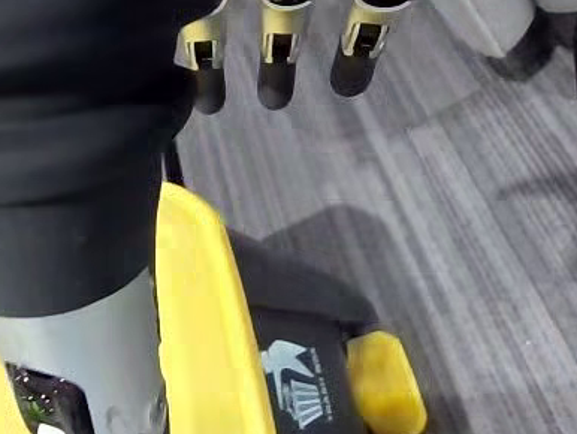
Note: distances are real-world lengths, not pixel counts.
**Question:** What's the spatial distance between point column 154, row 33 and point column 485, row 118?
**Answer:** Roughly 69.2 centimetres.

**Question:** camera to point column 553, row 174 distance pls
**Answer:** About 61.7 centimetres from the camera.

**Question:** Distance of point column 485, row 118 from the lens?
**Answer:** 67.4 centimetres or so.

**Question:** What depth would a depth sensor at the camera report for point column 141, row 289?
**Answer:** Somewhere near 6.3 centimetres.

